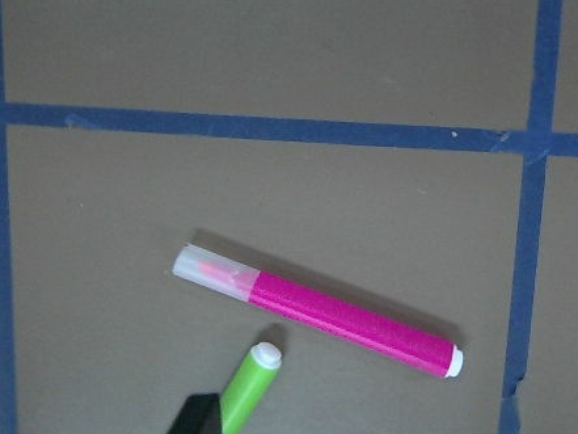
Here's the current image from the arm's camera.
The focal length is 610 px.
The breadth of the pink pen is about 14 millimetres.
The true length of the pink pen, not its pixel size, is 129 millimetres.
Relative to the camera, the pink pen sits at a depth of 257 millimetres.
